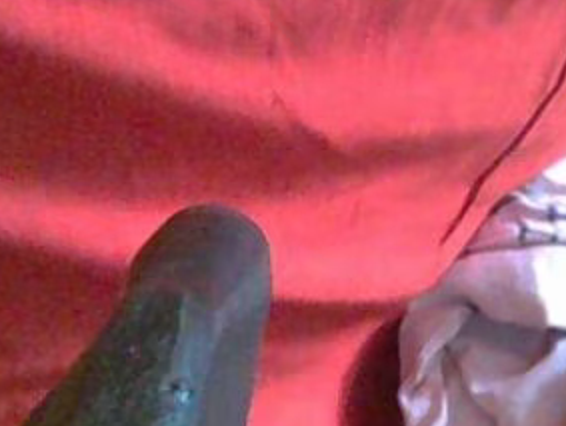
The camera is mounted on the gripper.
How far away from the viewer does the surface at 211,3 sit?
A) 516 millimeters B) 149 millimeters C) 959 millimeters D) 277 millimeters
B)
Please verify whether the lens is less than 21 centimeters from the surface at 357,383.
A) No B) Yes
A)
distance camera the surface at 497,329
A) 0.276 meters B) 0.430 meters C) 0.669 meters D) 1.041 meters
B)
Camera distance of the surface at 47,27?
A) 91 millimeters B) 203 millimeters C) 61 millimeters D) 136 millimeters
D)
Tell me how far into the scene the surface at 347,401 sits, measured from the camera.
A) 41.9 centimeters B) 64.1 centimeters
A)
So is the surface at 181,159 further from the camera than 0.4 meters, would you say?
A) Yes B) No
B)
